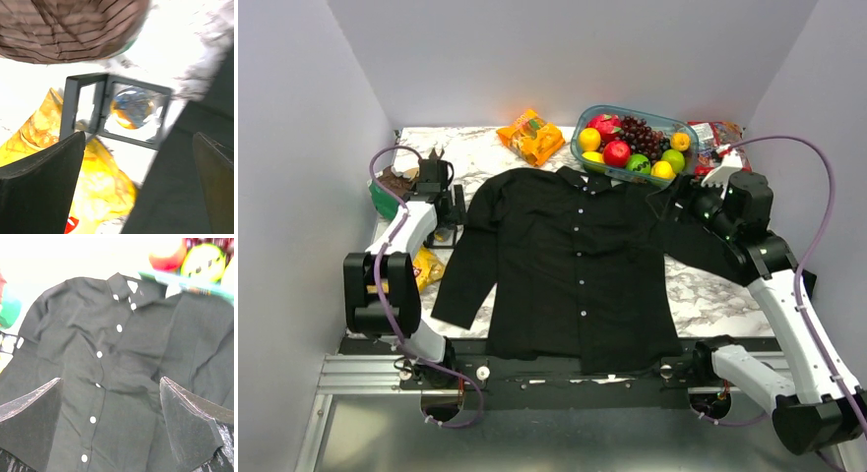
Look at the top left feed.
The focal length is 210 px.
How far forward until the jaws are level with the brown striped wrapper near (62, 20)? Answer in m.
~0.012 m

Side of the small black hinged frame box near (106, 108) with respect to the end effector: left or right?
left

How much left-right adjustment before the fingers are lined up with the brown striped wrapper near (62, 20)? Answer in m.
left 0.033 m

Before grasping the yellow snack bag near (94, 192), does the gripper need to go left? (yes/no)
yes

